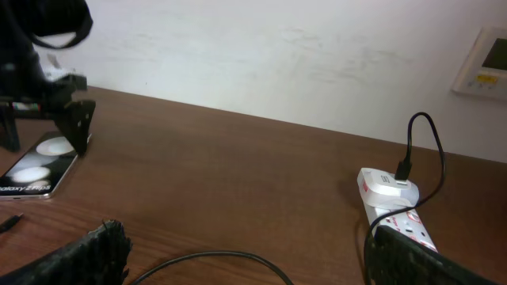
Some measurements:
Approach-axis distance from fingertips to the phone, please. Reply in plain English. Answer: That'd be 20.7 cm.
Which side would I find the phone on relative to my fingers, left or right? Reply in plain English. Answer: Left.
